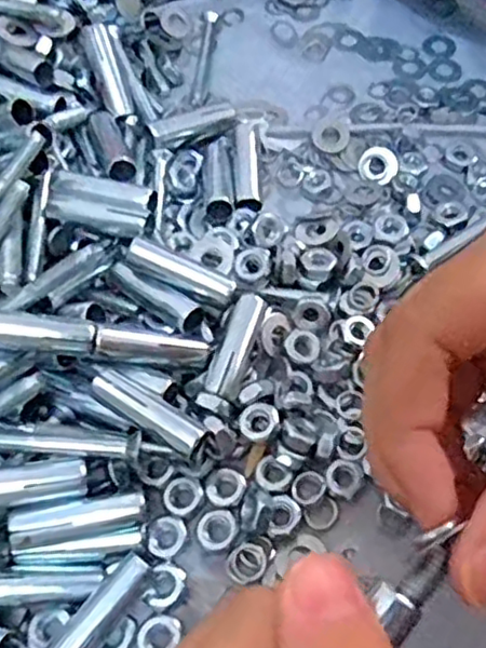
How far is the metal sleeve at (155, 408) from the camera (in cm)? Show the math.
Opposite edges: (93, 377), (201, 445)
Real span ≈ 4.1 cm
Span in the image = √((201 - 93)² + (445 - 377)²) = 128 px
Focal length ≈ 690 px
Depth = focal length × real span / span in the image = 690 × 4.1 / 128 = 22.1 cm
